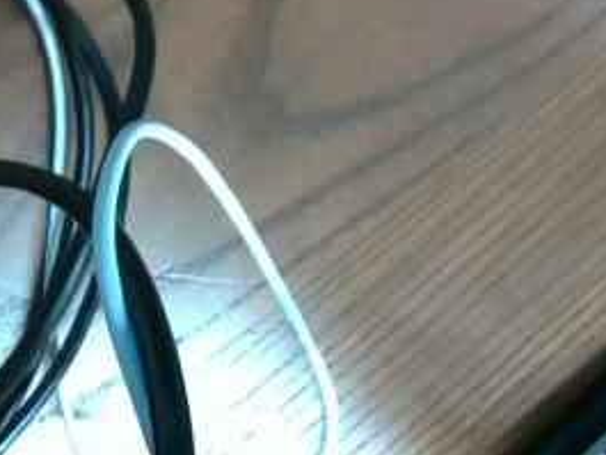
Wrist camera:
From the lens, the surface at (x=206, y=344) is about 22 centimeters away.
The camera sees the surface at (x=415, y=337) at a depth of 25 centimeters.
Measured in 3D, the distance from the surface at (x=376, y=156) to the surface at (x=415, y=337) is 6 centimeters.
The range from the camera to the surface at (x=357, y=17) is 23 centimeters.
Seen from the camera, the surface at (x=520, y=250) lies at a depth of 27 centimeters.
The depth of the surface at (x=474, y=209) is 26 centimeters.
